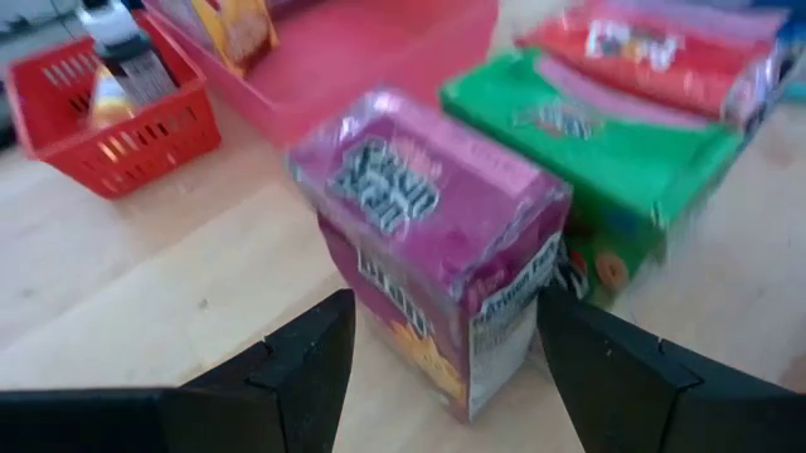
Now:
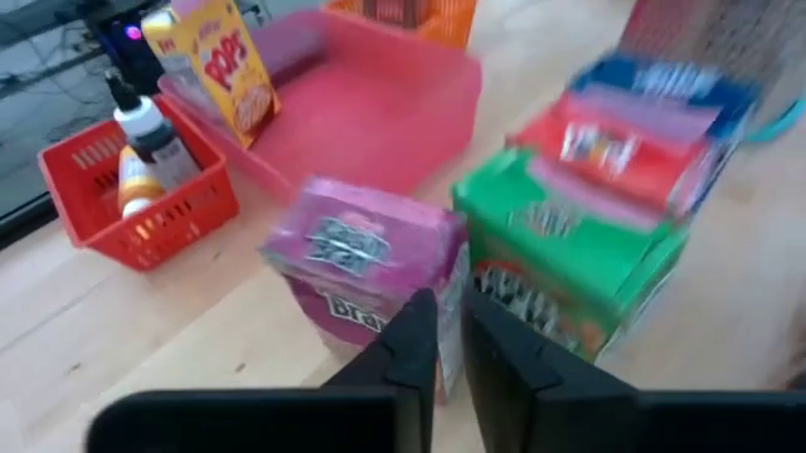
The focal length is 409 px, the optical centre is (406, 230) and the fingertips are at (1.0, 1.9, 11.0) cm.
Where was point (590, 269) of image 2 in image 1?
[618, 176]
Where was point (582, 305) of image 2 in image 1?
[599, 229]
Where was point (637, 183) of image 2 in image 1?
[683, 82]
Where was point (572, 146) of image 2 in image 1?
[599, 42]
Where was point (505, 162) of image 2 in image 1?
[508, 63]
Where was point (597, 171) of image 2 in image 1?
[631, 69]
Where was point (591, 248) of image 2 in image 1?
[619, 153]
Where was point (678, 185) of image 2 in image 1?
[737, 85]
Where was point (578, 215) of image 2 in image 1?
[603, 118]
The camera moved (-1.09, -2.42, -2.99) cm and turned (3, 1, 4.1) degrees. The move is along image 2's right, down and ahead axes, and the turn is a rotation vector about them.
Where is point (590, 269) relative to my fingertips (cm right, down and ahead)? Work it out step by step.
Same point in image 1: (618, 176)
Lens distortion: small
Without the rotation = (618, 176) rotated by (-3, -1, -4.1) degrees = (604, 184)
Parallax in y = 184 - 269 = -85 px
Pixels from centre = 184 - 230 = -46 px
Depth = (focal length * move down - pixels from centre * move ahead) / parallax = (409 * (-2.42) - (-46) * (-2.99)) / (-85) = (-989.78 - 137.54) / (-85) = -1127.32 / (-85) = 13.3 cm
Right of the camera = (x - centre x) * depth / focal length = (590 - 406) * 13.3 / 409 = 6.0 cm
Down from the camera = (y - centre y) * depth / focal length = (269 - 230) * 13.3 / 409 = 1.3 cm
Offset = (right, down, depth) - fingertips = (6.0, 1.3, 13.3) - (1.0, 1.9, 11.0) = (5.0, -0.6, 2.3) cm
Between the fingers? no
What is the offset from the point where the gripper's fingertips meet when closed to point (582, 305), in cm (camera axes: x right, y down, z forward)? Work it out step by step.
Same point in image 1: (599, 229)
Lens distortion: small
Without the rotation = (599, 229) rotated by (-3, -1, -4.1) degrees = (591, 237)
Parallax in y = 237 - 305 = -68 px
Pixels from centre = 237 - 230 = 7 px
Depth = (focal length * move down - pixels from centre * move ahead) / parallax = (409 * (-2.42) - 7 * (-2.99)) / (-68) = (-989.78 - (-20.93)) / (-68) = -968.85 / (-68) = 14.2 cm
Right of the camera = (x - centre x) * depth / focal length = (582 - 406) * 14.2 / 409 = 6.1 cm
Down from the camera = (y - centre y) * depth / focal length = (305 - 230) * 14.2 / 409 = 2.6 cm
Offset = (right, down, depth) - fingertips = (6.1, 2.6, 14.2) - (1.0, 1.9, 11.0) = (5.1, 0.7, 3.2) cm
Between the fingers? no
